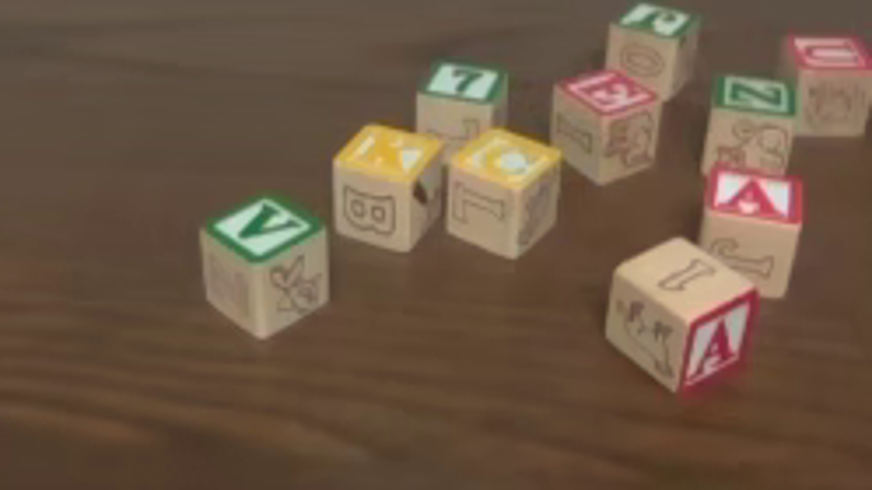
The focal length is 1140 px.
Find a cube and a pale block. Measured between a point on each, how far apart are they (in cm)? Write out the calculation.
Cube: pixel (264, 246), depth: about 35.6 cm
Pale block: pixel (506, 169), depth: about 38.8 cm
Difference in the image plane: about 8.5 cm
Depth difference = 38.8 - 35.6 = 3.2 cm
Straight-line distance = sqrt(difference in the image plane^2 + depth difference^2) = sqrt(8.5^2 + 3.2^2) = 9.1 cm
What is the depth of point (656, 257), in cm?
34.3
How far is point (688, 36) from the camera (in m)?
0.474
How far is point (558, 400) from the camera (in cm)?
33.6
